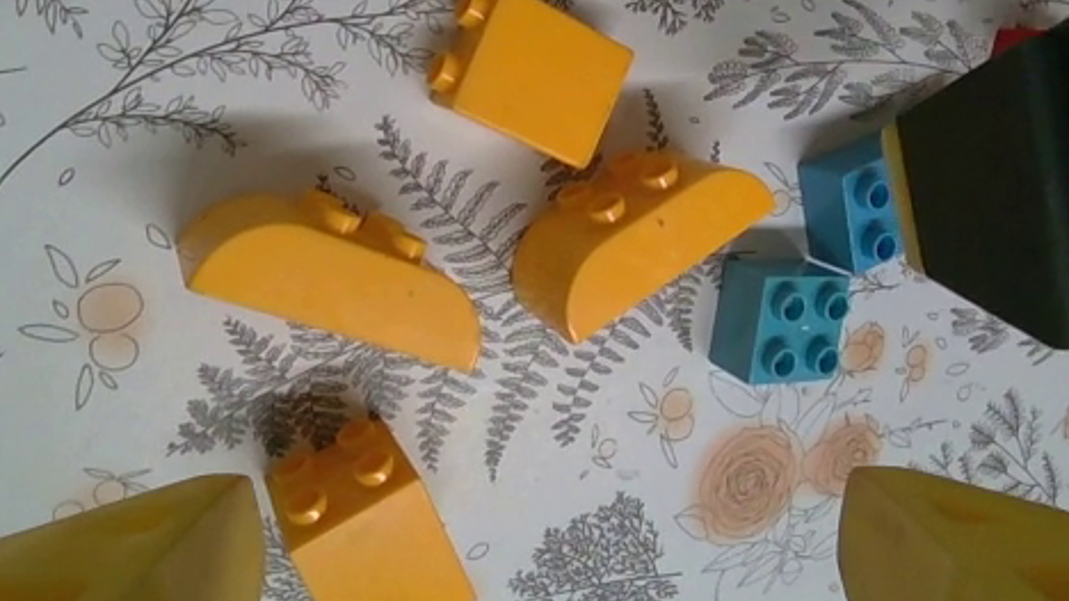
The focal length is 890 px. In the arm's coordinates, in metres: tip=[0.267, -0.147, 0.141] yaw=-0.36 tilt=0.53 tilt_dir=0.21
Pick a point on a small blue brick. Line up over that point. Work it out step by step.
Small blue brick: pixel (784, 307)
Where the gripper would land: (338, 285)
Error right in the picture: about 0.122 m
Error up in the picture: about -0.026 m
Picture right, in the arm's axes = (cos(yaw), sin(yaw)) = (cos(-0.36), sin(-0.36)) = (0.936, -0.352)
Picture up, in the arm's axes = (-sin(yaw), cos(yaw)) = (0.352, 0.936)
Move = error right * picture right + error up * picture up = 0.122 * (0.936, -0.352) + (-0.026) * (0.352, 0.936) = (0.105, -0.067) m
Target = tip + move = (0.267, -0.147) + (0.105, -0.067) = (0.372, -0.214) m
Distance to move = sqrt(0.105^2 + (-0.067)^2) = 0.125 m
Lined up before the move (within 0.02 m)? 0.125 >= 0.02, so no
